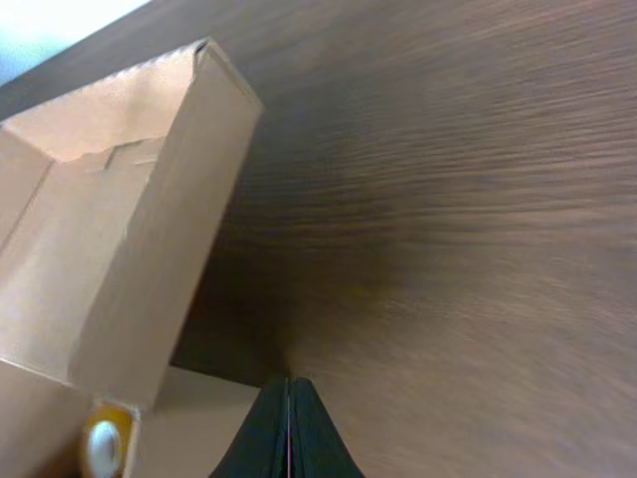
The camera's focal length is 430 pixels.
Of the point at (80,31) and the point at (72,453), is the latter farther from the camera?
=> nope
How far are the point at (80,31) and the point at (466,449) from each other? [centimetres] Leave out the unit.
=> 53.5
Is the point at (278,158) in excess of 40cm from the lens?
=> nope
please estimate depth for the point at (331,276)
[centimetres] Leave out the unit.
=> 23.2
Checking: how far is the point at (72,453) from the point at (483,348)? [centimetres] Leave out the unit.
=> 29.7
